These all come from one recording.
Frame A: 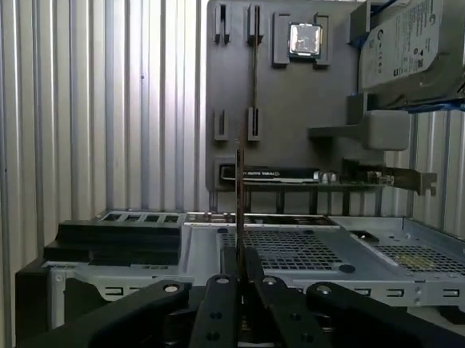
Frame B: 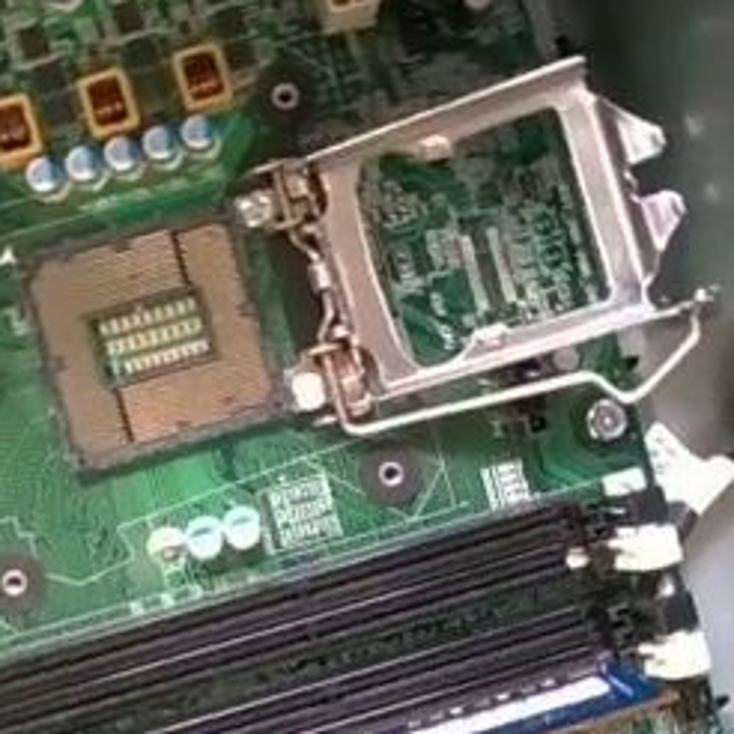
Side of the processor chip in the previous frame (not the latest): right.
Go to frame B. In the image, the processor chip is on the left.
